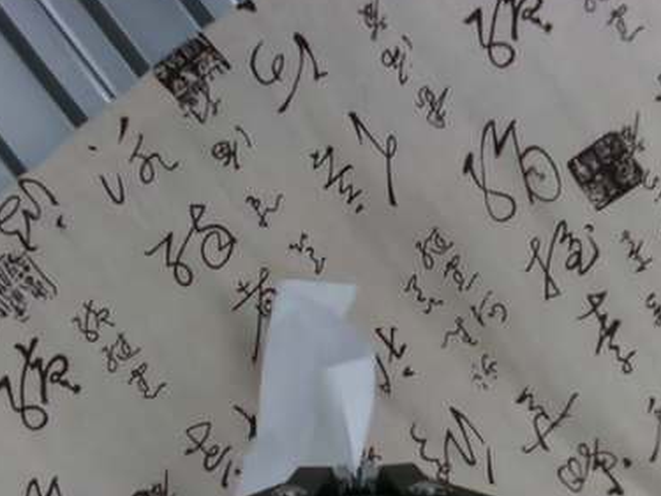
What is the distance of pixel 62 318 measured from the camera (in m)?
0.401

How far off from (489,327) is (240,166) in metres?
0.148

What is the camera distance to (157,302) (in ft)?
1.314

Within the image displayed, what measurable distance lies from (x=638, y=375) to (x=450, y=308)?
10.3cm

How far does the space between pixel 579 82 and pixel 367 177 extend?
115 mm

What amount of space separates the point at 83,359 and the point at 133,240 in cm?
6.4

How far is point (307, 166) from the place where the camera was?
39.8cm

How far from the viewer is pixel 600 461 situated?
1.328ft

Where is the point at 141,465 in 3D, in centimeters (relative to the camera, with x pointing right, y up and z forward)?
(-9.5, -11.0, 40.4)

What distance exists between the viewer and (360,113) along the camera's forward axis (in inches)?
15.58

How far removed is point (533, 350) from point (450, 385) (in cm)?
4.6

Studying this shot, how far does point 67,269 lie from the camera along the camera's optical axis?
400mm

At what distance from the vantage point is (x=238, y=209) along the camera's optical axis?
397mm

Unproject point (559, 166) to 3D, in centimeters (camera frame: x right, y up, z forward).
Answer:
(11.5, 4.1, 39.8)

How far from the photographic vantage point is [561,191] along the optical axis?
398 mm

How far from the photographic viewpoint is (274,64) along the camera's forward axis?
0.396m

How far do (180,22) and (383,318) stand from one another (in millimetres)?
177

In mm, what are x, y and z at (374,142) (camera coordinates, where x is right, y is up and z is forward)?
(22, 53, 397)
